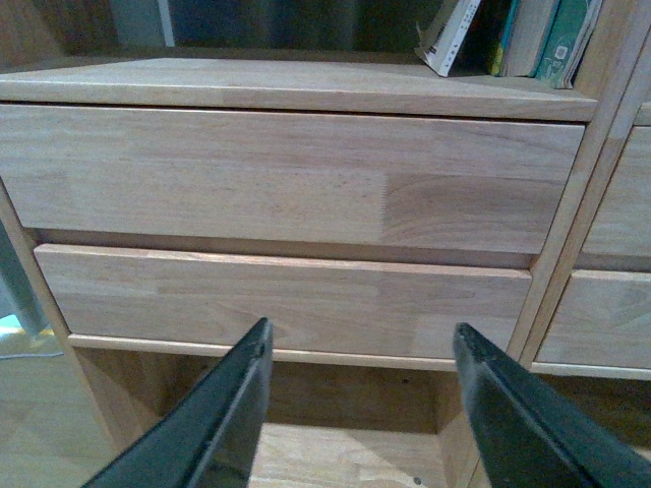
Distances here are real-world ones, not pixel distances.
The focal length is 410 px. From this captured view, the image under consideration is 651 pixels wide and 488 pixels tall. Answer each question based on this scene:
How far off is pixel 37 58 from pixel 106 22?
0.171m

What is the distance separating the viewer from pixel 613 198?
0.381 meters

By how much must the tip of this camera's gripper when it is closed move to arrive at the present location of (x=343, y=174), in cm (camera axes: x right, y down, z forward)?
(0.8, -9.2, 28.0)

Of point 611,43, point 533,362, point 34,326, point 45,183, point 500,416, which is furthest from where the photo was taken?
point 34,326

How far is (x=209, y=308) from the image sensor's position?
1.603 feet

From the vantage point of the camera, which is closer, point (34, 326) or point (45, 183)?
point (45, 183)

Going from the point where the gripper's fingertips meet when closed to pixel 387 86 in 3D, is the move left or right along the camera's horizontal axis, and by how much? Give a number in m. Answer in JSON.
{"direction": "right", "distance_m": 0.047}

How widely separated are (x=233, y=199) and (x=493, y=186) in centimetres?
25.1

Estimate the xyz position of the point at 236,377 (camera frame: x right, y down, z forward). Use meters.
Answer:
(-0.017, 0.024, 0.076)

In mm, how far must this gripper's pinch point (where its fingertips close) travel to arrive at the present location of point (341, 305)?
370

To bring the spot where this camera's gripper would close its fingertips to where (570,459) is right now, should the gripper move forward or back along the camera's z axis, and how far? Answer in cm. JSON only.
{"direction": "back", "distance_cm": 4.0}

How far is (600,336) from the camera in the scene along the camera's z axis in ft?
1.551

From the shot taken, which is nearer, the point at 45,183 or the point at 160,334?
the point at 45,183

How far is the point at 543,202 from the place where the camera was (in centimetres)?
38.4

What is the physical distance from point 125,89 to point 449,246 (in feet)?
1.120

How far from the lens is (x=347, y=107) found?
0.350 metres

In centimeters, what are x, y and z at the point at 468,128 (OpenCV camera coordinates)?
(12.4, -10.5, 35.0)

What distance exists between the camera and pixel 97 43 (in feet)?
1.875

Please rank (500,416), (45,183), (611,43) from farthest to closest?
(45,183) > (611,43) > (500,416)

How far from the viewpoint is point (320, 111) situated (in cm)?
35.9

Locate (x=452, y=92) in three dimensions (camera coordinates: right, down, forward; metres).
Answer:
(0.111, -0.138, 0.354)

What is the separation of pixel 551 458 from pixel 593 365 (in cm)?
53.7

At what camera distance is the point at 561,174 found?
1.207 feet

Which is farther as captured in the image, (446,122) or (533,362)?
(533,362)

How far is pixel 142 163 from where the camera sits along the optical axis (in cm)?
39.1

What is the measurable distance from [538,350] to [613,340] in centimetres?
8.3

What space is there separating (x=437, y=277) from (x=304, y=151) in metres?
0.196
